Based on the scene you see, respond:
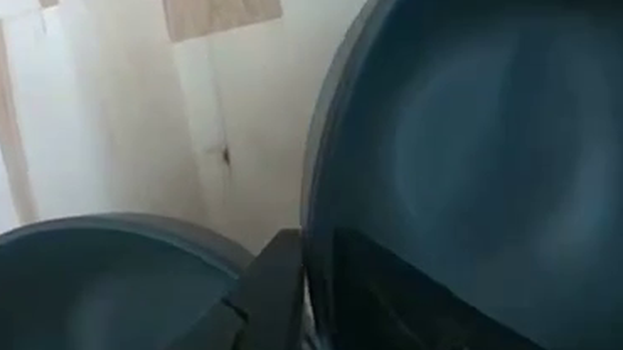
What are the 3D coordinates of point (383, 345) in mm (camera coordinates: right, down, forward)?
(10, 24, 79)

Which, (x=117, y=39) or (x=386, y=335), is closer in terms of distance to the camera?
(x=386, y=335)

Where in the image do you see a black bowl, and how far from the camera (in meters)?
(531, 101), 0.135 meters

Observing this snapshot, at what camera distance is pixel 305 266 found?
3.88 inches

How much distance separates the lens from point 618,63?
0.133 m

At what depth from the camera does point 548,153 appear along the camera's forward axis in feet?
0.454

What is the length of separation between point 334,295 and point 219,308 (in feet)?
0.102

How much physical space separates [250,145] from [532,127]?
0.114 meters

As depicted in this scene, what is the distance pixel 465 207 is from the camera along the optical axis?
5.43 inches

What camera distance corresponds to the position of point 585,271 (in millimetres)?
141

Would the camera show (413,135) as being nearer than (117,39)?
Yes

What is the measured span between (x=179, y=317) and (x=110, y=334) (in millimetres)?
26

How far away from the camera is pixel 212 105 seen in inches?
8.60

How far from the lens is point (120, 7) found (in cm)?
21.4

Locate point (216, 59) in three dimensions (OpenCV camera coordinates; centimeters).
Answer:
(-3.8, -4.6, 21.5)

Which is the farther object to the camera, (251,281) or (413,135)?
(413,135)

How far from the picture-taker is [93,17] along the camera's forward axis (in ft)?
0.708

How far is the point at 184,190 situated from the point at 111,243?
0.183 ft
